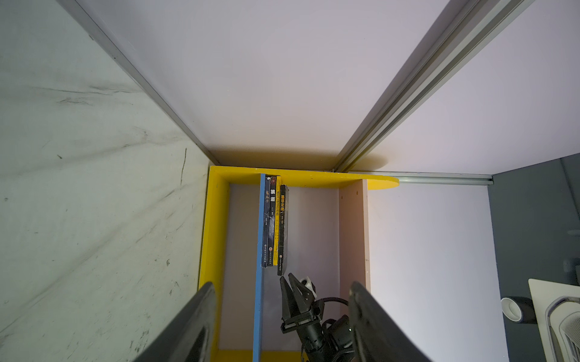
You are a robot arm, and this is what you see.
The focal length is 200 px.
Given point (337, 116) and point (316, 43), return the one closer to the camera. Point (316, 43)
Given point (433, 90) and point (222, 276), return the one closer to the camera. Point (433, 90)
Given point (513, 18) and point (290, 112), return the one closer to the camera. Point (513, 18)
